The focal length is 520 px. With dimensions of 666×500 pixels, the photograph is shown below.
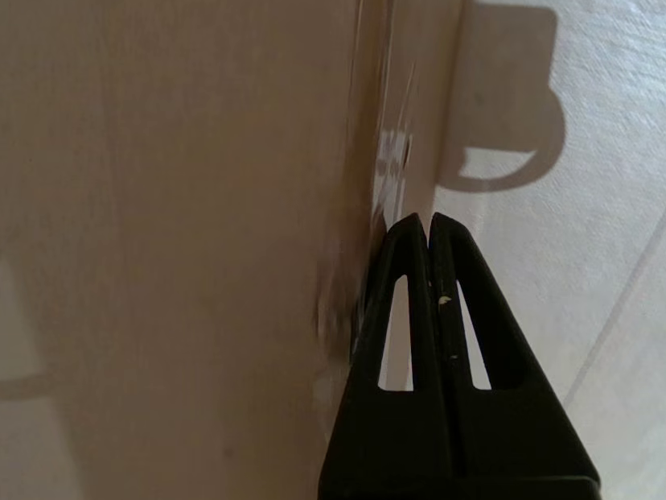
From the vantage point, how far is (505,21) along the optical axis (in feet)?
0.60

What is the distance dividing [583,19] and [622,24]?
13 mm

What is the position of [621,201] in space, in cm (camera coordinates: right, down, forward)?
(11.8, -2.0, 20.1)

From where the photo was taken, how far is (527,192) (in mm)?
212

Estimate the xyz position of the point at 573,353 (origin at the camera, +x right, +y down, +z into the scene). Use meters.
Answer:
(0.118, 0.051, 0.244)

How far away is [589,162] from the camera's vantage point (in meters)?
0.20

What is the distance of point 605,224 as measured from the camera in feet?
0.68

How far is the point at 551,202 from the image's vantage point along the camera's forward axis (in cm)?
21.1

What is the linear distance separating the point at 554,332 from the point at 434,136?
4.47 inches

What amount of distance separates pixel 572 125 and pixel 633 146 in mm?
25

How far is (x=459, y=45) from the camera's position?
0.19 m

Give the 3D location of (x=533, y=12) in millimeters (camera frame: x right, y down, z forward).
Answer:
(72, -85, 179)

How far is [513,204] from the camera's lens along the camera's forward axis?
216 millimetres

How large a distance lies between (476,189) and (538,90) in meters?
0.05

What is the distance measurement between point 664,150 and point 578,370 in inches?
4.58

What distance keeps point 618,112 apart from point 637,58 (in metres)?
0.02

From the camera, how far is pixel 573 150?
0.649ft

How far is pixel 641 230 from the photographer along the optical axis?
204 mm
